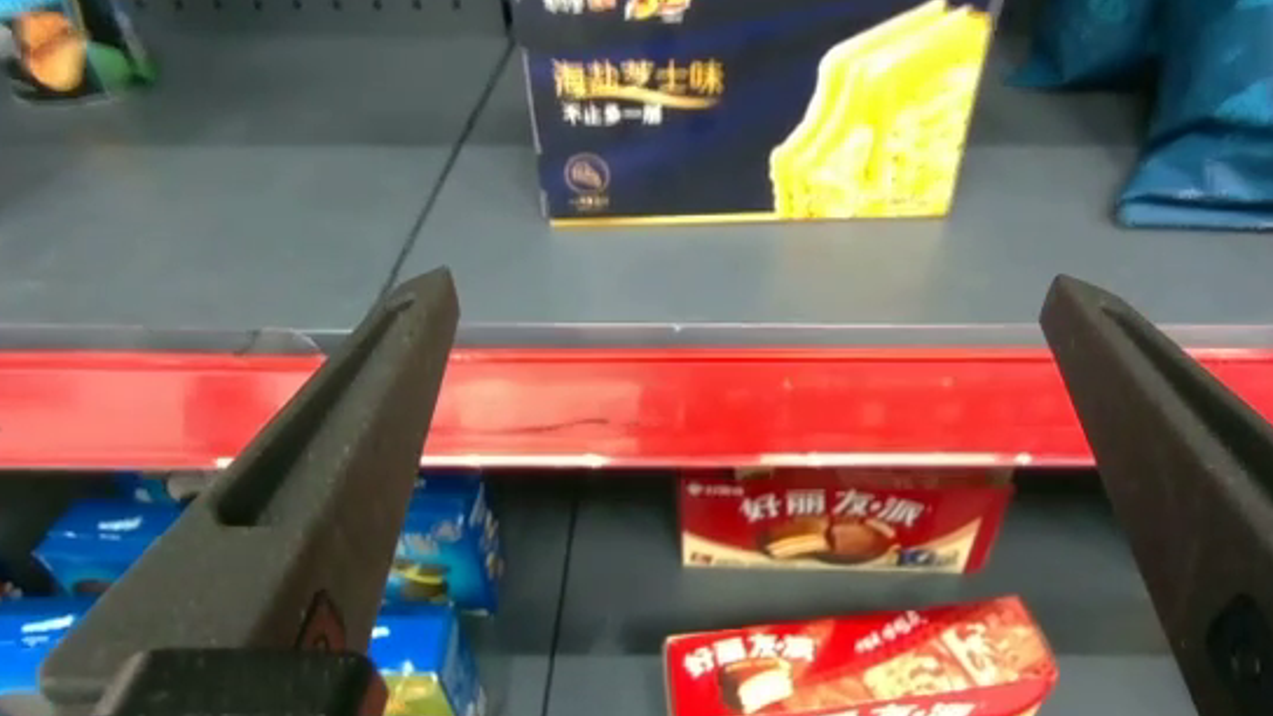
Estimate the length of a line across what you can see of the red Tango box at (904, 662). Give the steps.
Actual size ≈ 25.5 cm
Endpoints: (665, 662), (1054, 662)
Apparent size = 1054 − 665 = 389 px
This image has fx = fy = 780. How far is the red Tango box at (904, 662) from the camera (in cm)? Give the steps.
Distance = focal length × actual size ÷ apparent size = 780 × 25.5 ÷ 389 = 51.1 cm
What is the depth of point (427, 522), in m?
0.560
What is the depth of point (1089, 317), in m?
0.113
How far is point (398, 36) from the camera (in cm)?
47.4
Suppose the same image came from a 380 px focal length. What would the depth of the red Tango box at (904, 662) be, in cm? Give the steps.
Distance = focal length × actual size ÷ apparent size = 380 × 25.5 ÷ 389 = 24.9 cm
